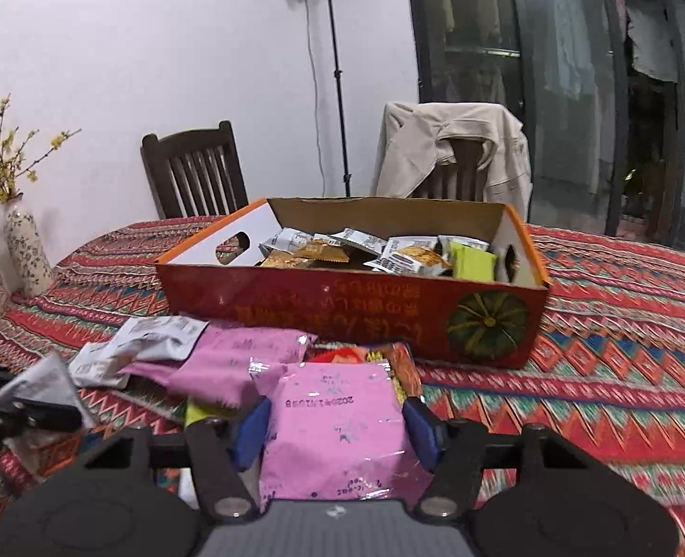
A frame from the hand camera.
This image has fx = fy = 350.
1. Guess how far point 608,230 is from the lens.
158.4 centimetres
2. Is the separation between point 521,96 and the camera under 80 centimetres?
nope
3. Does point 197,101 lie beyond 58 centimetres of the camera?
yep
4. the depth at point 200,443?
7.5 centimetres
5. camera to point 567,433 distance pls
17.0 centimetres
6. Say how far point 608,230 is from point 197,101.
209.3 centimetres
